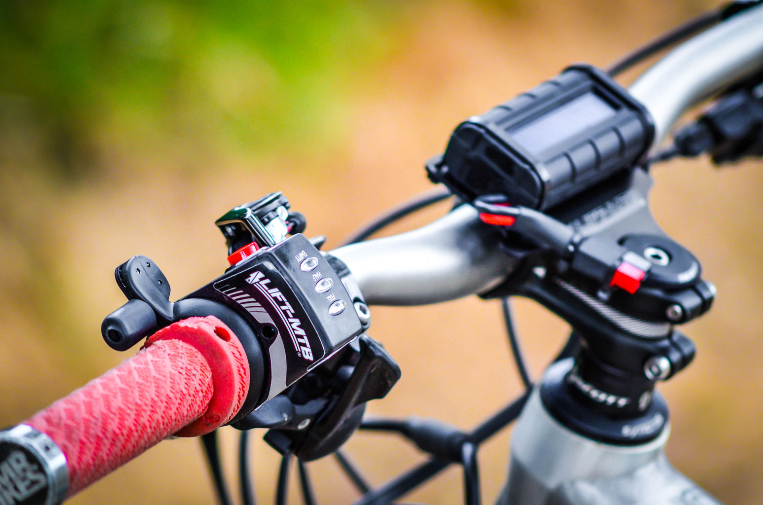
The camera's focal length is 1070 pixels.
> The red foam grip located at 139,403 width? Answer in a sentence.
I'd put it at 2.8 cm.
> How far back from the lens is the red foam grip located at 139,403? Tell me briefly.
35.2 cm or so.
